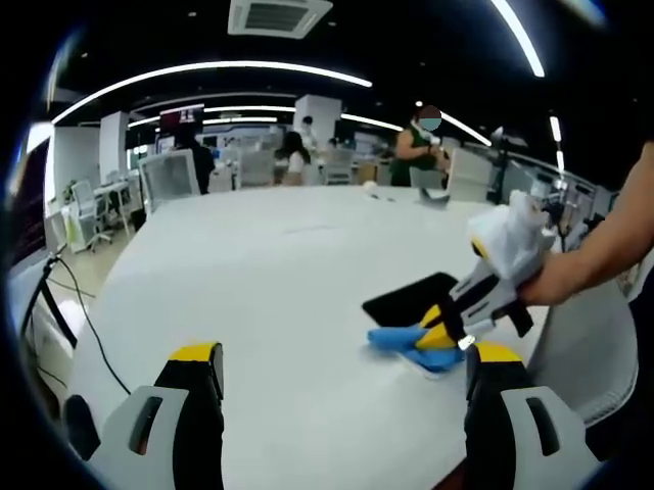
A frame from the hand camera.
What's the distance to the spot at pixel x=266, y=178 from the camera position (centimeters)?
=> 189.6
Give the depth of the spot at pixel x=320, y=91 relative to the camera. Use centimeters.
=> 431.2
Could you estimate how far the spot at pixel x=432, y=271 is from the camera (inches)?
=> 17.2
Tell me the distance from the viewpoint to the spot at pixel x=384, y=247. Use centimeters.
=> 52.1
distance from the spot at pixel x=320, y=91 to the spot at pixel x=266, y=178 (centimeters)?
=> 405.4
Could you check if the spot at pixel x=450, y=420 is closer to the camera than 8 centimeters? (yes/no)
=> No.
